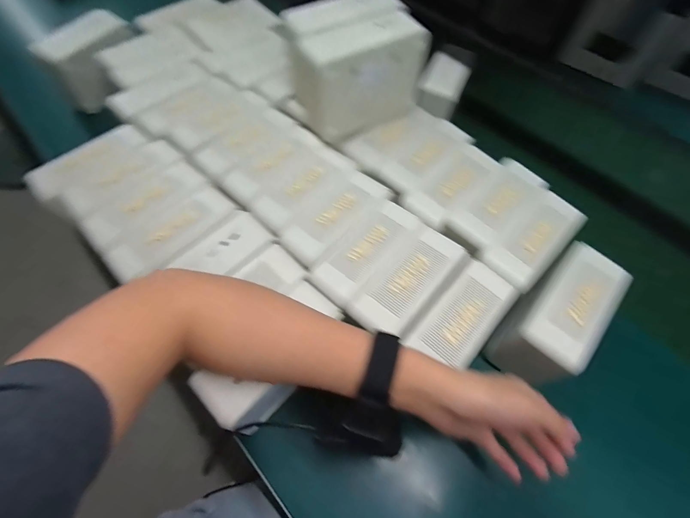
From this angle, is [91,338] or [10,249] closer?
[91,338]

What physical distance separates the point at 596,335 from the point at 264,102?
47.7 cm

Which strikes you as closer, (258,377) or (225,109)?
(258,377)

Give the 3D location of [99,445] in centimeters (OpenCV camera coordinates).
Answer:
(-13.6, 10.3, 19.1)

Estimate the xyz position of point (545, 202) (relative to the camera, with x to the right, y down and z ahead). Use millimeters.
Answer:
(225, -64, 387)

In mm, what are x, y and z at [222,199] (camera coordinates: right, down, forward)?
(-138, -68, 392)

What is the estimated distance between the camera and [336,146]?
1.441 feet

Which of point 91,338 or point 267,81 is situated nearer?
point 91,338

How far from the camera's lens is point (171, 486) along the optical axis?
0.830 m

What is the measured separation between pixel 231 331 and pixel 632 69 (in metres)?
0.846

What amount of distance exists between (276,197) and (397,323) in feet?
0.649

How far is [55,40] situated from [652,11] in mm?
963

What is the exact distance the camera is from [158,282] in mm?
271

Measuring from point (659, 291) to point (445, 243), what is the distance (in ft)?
1.383

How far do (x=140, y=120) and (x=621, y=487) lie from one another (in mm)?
814

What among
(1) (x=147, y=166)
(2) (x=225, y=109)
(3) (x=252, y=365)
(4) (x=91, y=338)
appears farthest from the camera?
(2) (x=225, y=109)

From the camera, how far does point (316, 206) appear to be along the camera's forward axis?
1.277 feet

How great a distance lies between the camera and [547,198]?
1.285ft

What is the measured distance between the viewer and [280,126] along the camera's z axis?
0.447m

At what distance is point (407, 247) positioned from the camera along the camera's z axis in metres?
0.365

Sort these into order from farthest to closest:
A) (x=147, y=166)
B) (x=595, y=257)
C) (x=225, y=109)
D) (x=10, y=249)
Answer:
(x=10, y=249) > (x=225, y=109) > (x=147, y=166) > (x=595, y=257)

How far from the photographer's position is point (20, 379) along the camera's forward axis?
17.7cm

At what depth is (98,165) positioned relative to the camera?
0.417 meters
